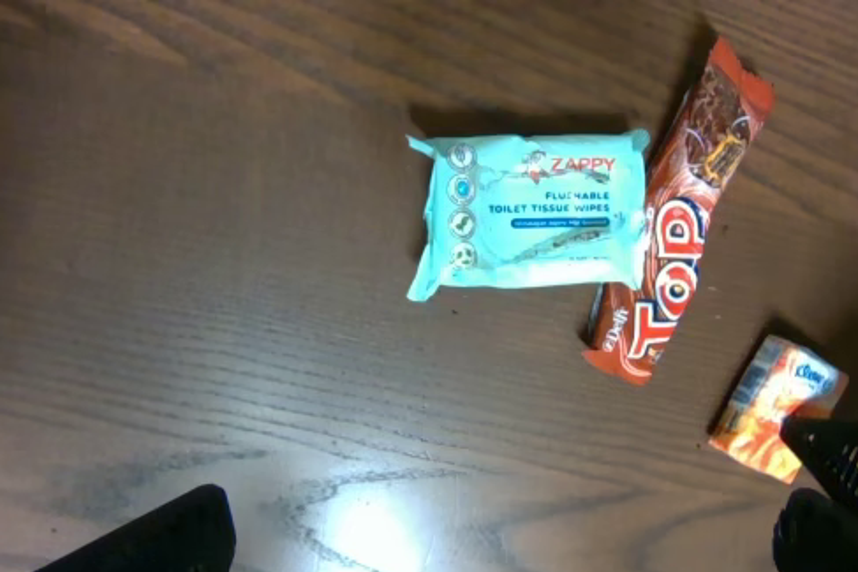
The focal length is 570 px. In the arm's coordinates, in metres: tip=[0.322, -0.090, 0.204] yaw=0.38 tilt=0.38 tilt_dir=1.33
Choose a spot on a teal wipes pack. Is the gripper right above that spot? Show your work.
Teal wipes pack: at (534, 213)
Where the gripper would land: (406, 323)
Gap right in the picture ~ 0.059 m
Gap up in the picture ~ 0.057 m
Picture right, in the arm's axes = (cos(yaw), sin(yaw)) = (cos(0.38), sin(0.38)) = (0.929, 0.371)
Picture up, in the arm's axes = (-sin(yaw), cos(yaw)) = (-0.371, 0.929)
Move = gap right * picture right + gap up * picture up = 0.059 * (0.929, 0.371) + 0.057 * (-0.371, 0.929) = (0.034, 0.075) m
New position = tip + move = (0.322, -0.090) + (0.034, 0.075) = (0.356, -0.015) m
Length of the move = sqrt(0.034**2 + 0.075**2) = 0.082 m
Lined up (within 0.02 m)? 0.082 >= 0.02, so no
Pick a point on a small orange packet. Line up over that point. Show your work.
Small orange packet: at (788, 384)
Where the gripper would land: (406, 323)
Gap right in the picture ~ 0.213 m
Gap up in the picture ~ -0.036 m
Picture right, in the arm's axes = (cos(yaw), sin(yaw)) = (cos(0.38), sin(0.38)) = (0.929, 0.371)
Picture up, in the arm's axes = (-sin(yaw), cos(yaw)) = (-0.371, 0.929)
Move = gap right * picture right + gap up * picture up = 0.213 * (0.929, 0.371) + (-0.036) * (-0.371, 0.929) = (0.211, 0.046) m
New position = tip + move = (0.322, -0.090) + (0.211, 0.046) = (0.533, -0.044) m
Length of the move = sqrt(0.211**2 + 0.046**2) = 0.216 m
Already lined up (within 0.02 m)? 0.216 >= 0.02, so no
